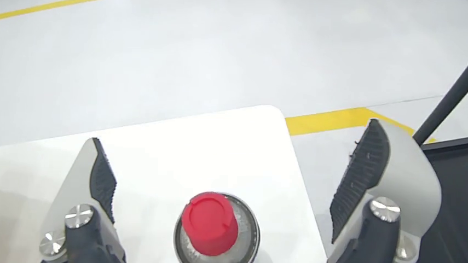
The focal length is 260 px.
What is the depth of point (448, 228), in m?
0.472
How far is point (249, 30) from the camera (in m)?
1.588
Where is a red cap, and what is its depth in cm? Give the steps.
Pixel: (210, 224)
Opposite edges: (197, 196), (225, 252)
Size in the image = √((225 − 197)² + (252 − 196)²) = 63 px
Real size ≈ 3.9 cm
Distance = focal length × real size ÷ size in the image = 260 × 3.9 ÷ 63 = 16.1 cm
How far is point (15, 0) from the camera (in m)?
2.172
